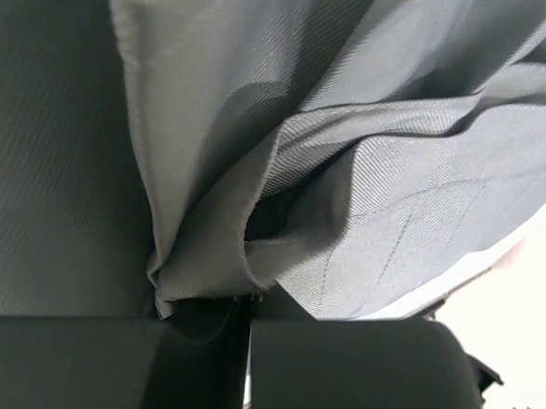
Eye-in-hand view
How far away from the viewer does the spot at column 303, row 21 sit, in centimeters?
Approximately 8.5 cm.

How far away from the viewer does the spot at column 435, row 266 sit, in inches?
Approximately 9.5 in.

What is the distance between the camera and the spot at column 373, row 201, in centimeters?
Approximately 12.9 cm.

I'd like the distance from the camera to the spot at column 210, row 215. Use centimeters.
Approximately 10.0 cm.

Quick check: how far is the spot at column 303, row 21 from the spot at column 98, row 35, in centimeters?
Approximately 4.4 cm.

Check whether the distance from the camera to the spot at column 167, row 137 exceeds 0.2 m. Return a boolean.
False

